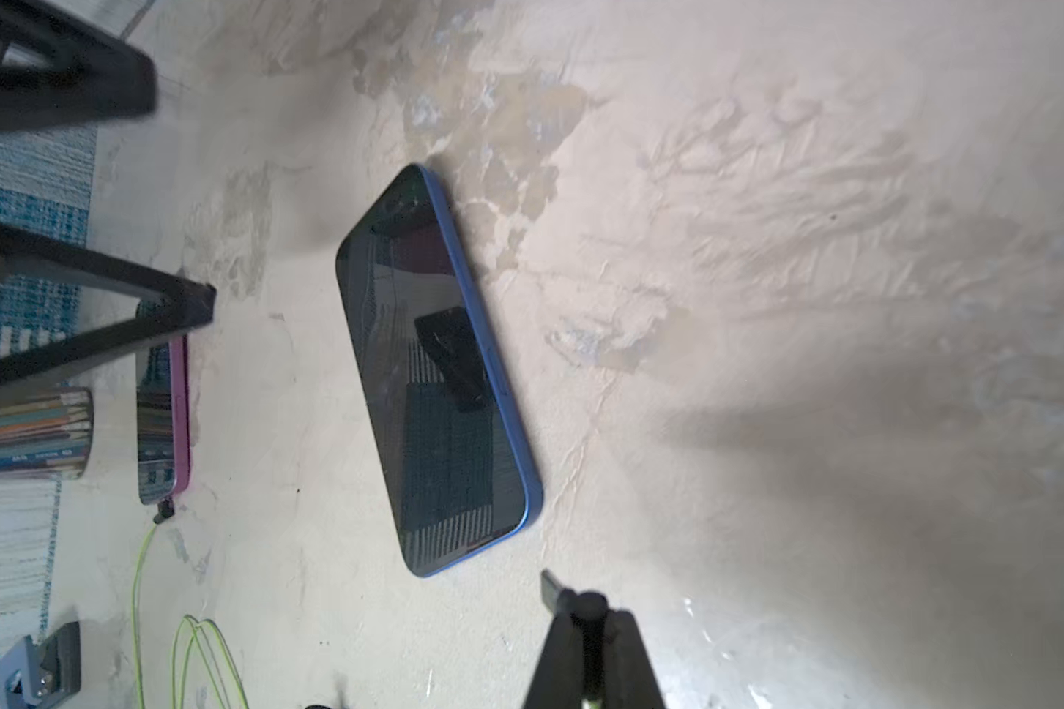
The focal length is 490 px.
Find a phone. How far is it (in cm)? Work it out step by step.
Pixel: (446, 421)
Edges: (371, 207), (481, 548)
Apparent span = sqrt((481 - 371)**2 + (548 - 207)**2) = 358 px
Real span ~ 15.4 cm
Distance from the camera = focal length * real span / apparent span = 490 * 15.4 / 358 = 21.1 cm
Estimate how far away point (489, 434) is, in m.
0.18
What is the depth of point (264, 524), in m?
0.27
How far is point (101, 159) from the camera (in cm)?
53.1
